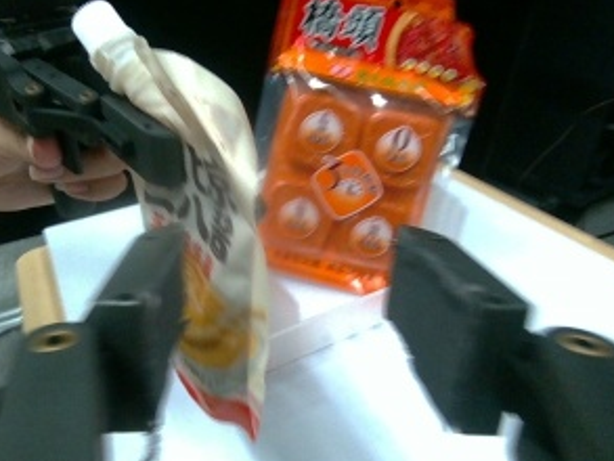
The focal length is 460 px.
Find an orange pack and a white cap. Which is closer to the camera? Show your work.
Orange pack: pixel (374, 84), depth ~ 39.1 cm
White cap: pixel (99, 26), depth ~ 16.3 cm
Depths: 16.3 < 39.1
Answer: white cap
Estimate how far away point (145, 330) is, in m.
0.074
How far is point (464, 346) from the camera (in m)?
0.075
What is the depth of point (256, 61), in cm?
127.0
